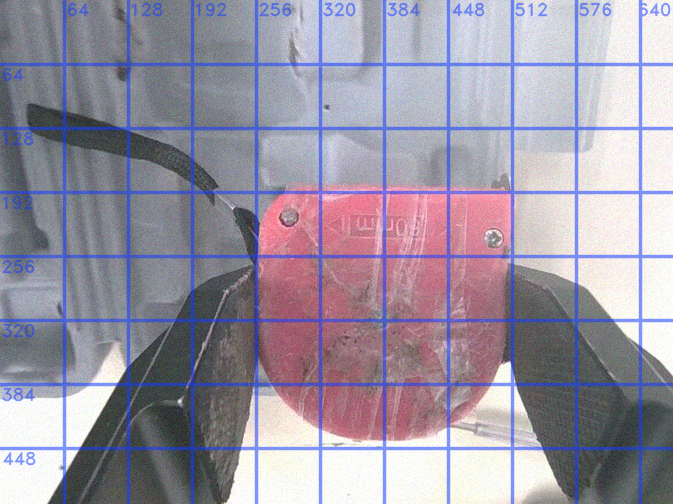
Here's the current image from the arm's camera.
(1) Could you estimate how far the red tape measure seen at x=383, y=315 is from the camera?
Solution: ~8.9 cm
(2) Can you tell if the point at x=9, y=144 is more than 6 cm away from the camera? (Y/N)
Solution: Y
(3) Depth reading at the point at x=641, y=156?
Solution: ~12.8 cm
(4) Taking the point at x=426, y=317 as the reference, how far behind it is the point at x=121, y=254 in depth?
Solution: ~2.8 cm
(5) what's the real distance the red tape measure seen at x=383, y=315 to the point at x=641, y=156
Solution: ~10.2 cm
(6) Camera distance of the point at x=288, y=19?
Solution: ~10.7 cm
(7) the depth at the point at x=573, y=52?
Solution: ~10.4 cm
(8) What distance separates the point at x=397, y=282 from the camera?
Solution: ~8.9 cm
